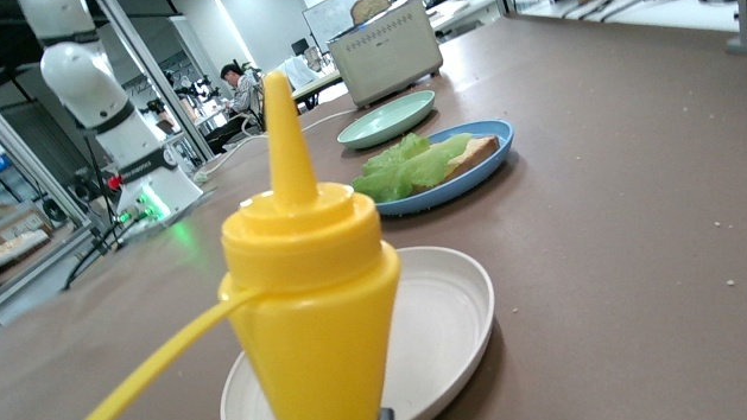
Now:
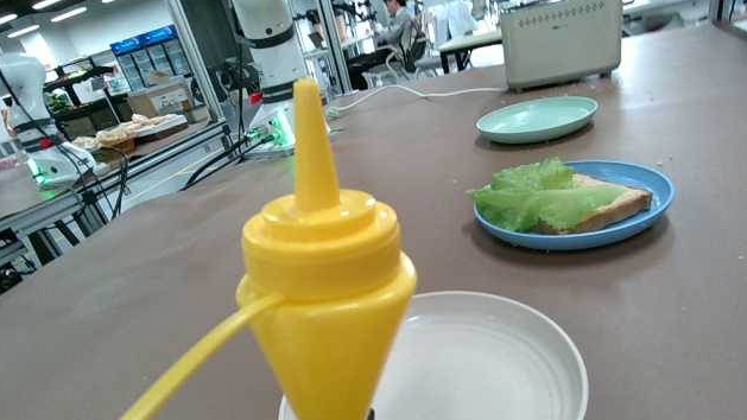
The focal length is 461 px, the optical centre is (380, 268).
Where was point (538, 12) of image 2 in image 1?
[359, 35]
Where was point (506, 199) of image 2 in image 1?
[379, 180]
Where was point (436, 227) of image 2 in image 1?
hidden
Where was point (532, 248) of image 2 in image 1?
[416, 212]
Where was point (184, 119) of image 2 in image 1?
[44, 235]
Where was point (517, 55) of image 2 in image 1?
[354, 75]
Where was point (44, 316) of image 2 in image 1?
out of view
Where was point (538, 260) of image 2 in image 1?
[424, 219]
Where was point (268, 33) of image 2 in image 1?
[105, 116]
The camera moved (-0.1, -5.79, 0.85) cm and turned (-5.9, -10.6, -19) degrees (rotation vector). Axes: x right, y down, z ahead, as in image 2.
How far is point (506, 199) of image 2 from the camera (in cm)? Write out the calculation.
Match in image 1: (379, 180)
Lens distortion: small
Without the rotation = (379, 180) rotated by (5.9, 10.6, 19) degrees = (503, 147)
Parallax in y = 147 − 199 = -52 px
Pixels from centre = 147 − 268 = -121 px
Depth = (focal length × move down − pixels from centre × move ahead) ÷ parallax = (461 × (-5.79) − (-121) × 0.85) ÷ (-52) = (-2669.19 − (-102.85)) ÷ (-52) = -2566.34 ÷ (-52) = 49.4 cm
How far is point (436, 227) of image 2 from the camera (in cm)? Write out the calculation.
Match in image 1: hidden, so can't triangulate
Estimated depth ≈ 55.6 cm
